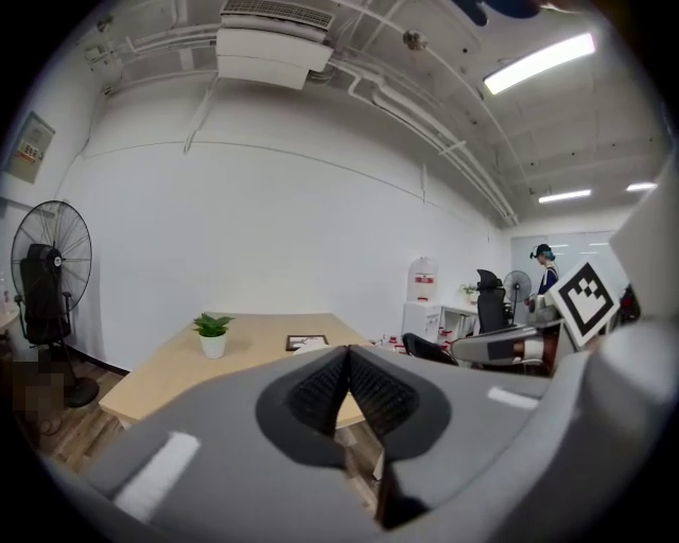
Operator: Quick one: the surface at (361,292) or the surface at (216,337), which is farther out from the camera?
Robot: The surface at (361,292)
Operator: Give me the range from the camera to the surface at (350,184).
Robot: 1.4 meters
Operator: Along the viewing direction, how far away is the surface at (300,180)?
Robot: 1.2 meters
